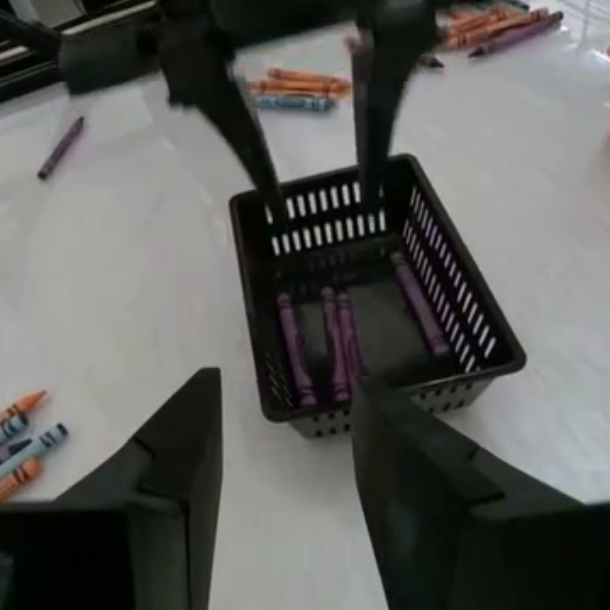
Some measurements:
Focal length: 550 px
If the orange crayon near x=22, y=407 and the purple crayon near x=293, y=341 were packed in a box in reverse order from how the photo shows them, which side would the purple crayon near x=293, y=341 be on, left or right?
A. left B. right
A

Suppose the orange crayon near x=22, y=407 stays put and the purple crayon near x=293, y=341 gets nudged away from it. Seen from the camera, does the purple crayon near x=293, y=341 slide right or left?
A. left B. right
B

